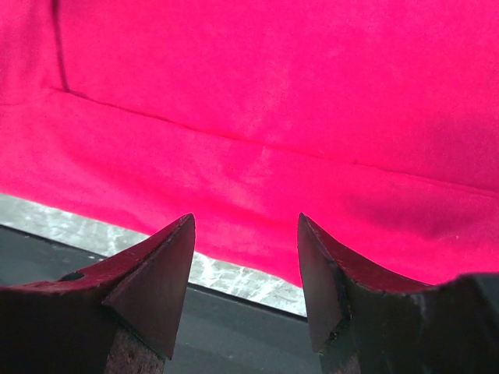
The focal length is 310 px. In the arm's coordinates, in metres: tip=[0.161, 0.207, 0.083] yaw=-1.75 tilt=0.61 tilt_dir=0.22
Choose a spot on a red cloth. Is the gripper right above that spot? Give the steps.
Red cloth: at (245, 114)
Going straight down, the gripper lands at: (275, 180)
Error right in the picture ≈ -0.022 m
Error up in the picture ≈ 0.044 m
Picture right, in the arm's axes = (cos(yaw), sin(yaw)) = (cos(-1.75), sin(-1.75)) = (-0.178, -0.984)
Picture up, in the arm's axes = (-sin(yaw), cos(yaw)) = (0.984, -0.178)
Move = error right · picture right + error up · picture up = -0.022 · (-0.178, -0.984) + 0.044 · (0.984, -0.178) = (0.047, 0.014) m
Target = tip + move = (0.161, 0.207) + (0.047, 0.014) = (0.208, 0.221) m
Length of the move = √(0.047² + 0.014²) = 0.049 m
Lined up (within 0.02 m)? 0.049 ≥ 0.02, so no
